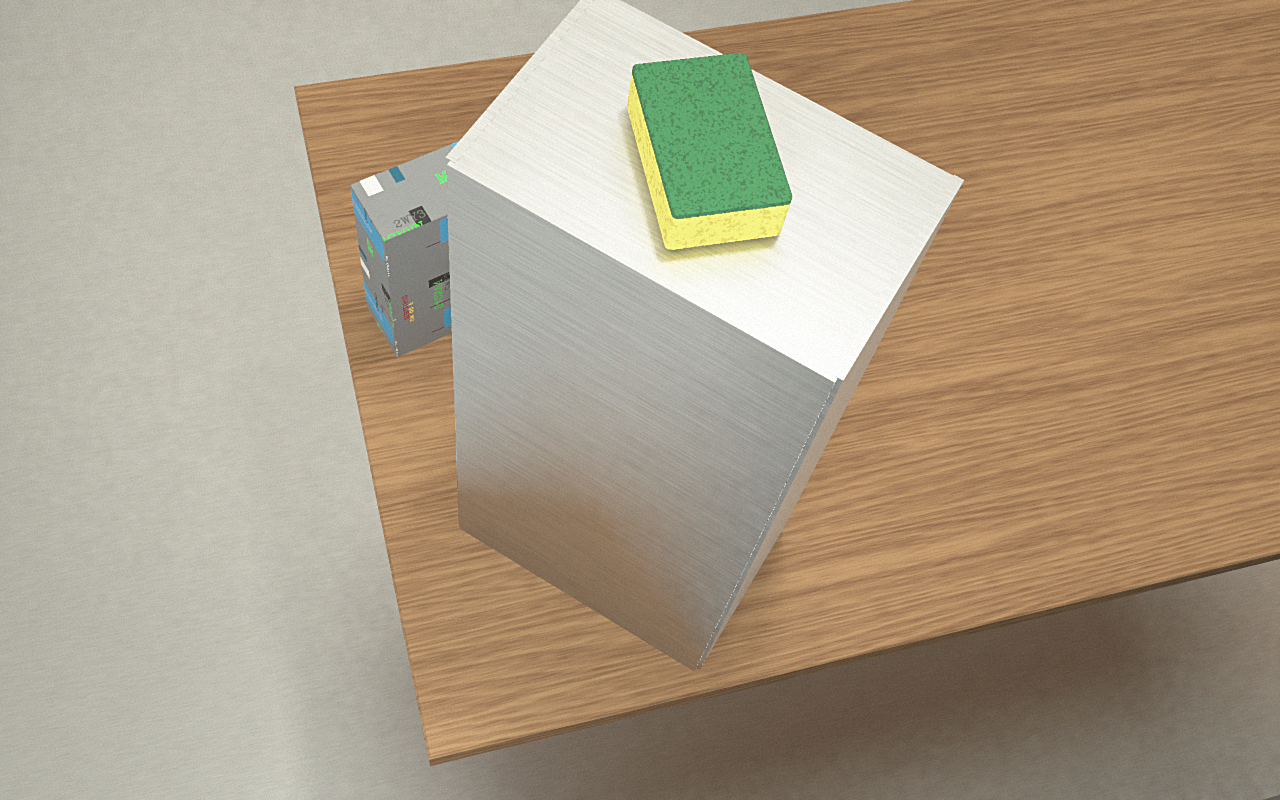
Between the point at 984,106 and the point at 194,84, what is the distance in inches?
59.12

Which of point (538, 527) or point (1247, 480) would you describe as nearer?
point (538, 527)

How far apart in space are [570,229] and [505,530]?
19.86 inches

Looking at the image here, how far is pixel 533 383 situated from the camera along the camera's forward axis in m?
0.976

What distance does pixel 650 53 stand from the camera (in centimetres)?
86.2

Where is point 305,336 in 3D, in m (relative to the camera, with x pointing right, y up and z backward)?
(-0.549, 0.104, -2.284)

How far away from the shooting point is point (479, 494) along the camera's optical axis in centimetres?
120.9

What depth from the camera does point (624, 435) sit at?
3.161 ft

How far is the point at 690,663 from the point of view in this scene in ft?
4.130

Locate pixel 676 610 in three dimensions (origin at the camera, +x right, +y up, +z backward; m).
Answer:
(0.031, -0.177, -1.173)

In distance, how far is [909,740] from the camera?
2.080 meters

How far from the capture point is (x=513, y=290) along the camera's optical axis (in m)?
0.885

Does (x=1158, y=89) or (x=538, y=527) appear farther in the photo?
(x=1158, y=89)

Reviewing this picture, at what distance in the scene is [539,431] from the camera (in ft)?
3.398

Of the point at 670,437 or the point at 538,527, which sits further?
the point at 538,527

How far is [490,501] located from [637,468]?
9.95 inches

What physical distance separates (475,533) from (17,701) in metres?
1.039
